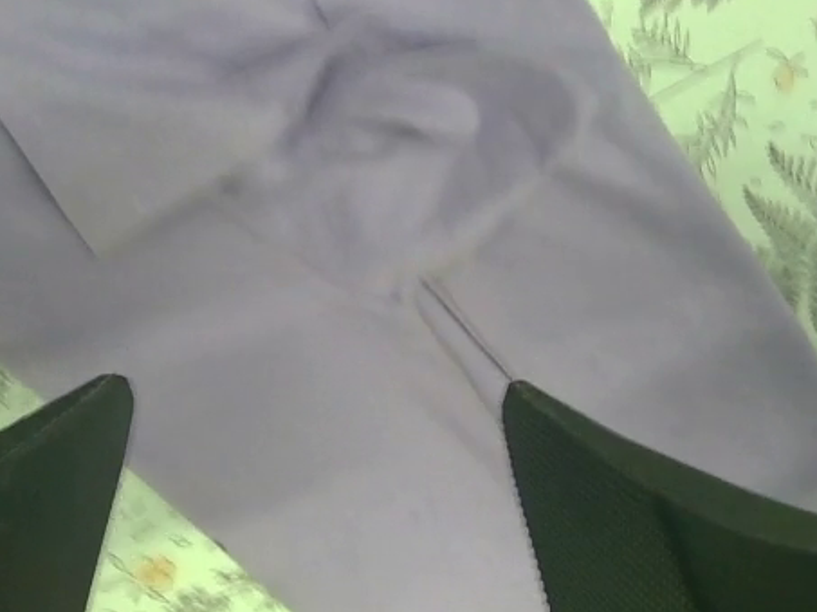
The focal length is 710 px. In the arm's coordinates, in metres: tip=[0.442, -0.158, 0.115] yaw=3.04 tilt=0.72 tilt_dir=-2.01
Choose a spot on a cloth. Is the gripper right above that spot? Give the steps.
Cloth: at (262, 296)
Going straight down, the gripper lands at: (233, 300)
Offset right in the picture ~ 0.010 m
Offset up in the picture ~ 0.001 m
Picture right, in the arm's axes = (cos(yaw), sin(yaw)) = (cos(3.04), sin(3.04)) = (-0.995, 0.101)
Picture up, in the arm's axes = (-sin(yaw), cos(yaw)) = (-0.101, -0.995)
Move = offset right * picture right + offset up * picture up = 0.010 * (-0.995, 0.101) + 0.001 * (-0.101, -0.995) = (-0.010, 0.000) m
Goal = tip + move = (0.442, -0.158) + (-0.010, 0.000) = (0.432, -0.158) m
Length of the move = sqrt((-0.010)**2 + 0.000**2) = 0.010 m
Lined up (within 0.02 m)? 0.010 < 0.02, so yes
